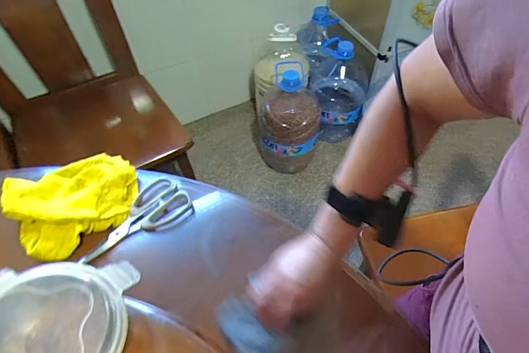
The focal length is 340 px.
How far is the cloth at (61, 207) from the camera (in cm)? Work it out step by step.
Opposite edges: (1, 211), (137, 176)
True size ≈ 21.3 cm
Apparent size = √((137 − 1)² + (211 − 176)²) = 140 px
Depth = focal length × true size ÷ apparent size = 340 × 21.3 ÷ 140 = 51.7 cm
